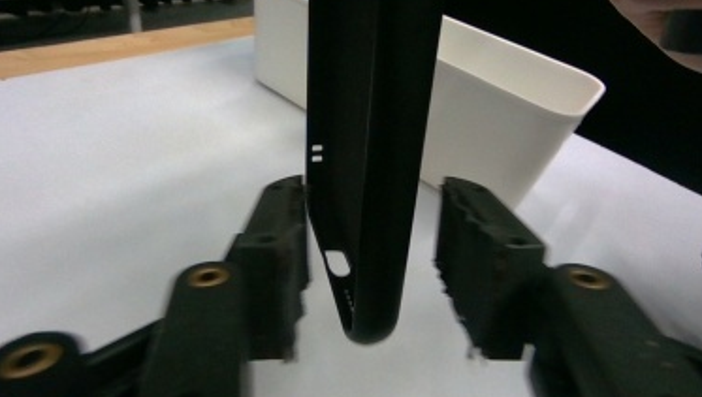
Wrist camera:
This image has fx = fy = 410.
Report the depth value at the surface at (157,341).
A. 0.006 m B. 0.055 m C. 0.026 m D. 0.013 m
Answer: B.
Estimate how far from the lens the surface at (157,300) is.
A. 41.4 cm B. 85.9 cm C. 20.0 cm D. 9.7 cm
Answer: C.
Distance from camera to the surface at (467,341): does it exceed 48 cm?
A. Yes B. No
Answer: B.
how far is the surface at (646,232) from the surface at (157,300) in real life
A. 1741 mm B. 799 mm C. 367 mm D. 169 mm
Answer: C.
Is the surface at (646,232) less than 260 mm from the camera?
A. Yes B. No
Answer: B.
